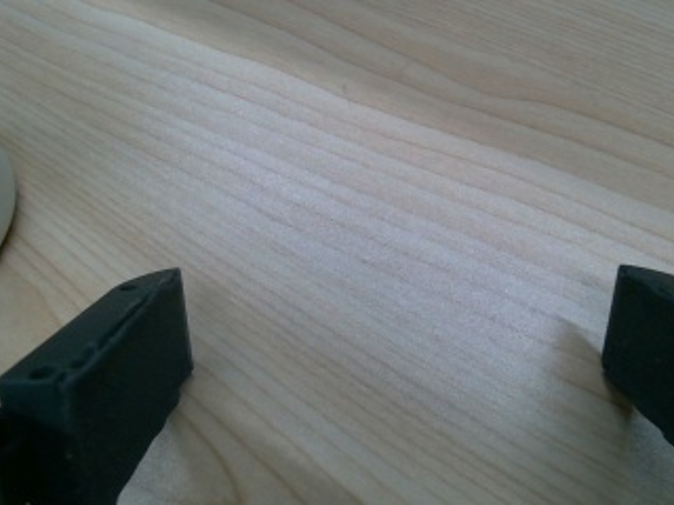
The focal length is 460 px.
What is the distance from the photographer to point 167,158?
12.7cm

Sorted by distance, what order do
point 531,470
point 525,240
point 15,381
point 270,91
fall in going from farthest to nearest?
point 270,91 > point 525,240 > point 531,470 > point 15,381

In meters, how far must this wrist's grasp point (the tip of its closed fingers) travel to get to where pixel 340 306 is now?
0.015

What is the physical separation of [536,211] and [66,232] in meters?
0.119

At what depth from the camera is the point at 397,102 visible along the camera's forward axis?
0.440 ft

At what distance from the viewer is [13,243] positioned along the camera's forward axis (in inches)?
4.56

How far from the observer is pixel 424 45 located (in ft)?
0.477

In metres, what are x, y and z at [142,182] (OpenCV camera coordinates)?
(-0.052, -0.019, 0.123)

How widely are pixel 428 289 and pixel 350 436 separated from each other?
1.45 inches

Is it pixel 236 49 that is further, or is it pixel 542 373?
pixel 236 49

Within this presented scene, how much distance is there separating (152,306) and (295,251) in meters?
0.044

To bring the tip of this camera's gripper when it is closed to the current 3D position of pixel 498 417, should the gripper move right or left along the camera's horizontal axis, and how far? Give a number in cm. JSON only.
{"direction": "right", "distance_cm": 2.0}

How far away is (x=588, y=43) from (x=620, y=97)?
0.97 inches

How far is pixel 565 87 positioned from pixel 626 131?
0.073 ft

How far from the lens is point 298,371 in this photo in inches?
3.87

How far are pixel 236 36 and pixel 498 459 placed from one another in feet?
0.468

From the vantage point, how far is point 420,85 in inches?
5.40

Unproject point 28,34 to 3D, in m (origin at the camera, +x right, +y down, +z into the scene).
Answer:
(-0.101, -0.072, 0.153)

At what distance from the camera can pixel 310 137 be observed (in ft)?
0.423

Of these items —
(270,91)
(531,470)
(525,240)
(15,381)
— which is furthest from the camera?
(270,91)

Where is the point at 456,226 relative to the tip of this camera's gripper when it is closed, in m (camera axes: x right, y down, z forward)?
(0.017, -0.013, 0.002)

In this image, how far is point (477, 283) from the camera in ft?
0.349

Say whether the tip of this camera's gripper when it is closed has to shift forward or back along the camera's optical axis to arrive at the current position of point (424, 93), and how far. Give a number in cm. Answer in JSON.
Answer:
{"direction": "forward", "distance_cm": 2.4}

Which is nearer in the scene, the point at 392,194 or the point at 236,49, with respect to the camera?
the point at 392,194

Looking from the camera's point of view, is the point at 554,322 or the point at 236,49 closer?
the point at 554,322

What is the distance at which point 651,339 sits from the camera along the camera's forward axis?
0.071 meters

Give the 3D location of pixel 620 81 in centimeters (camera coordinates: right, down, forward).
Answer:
(8.7, -5.3, 13.6)
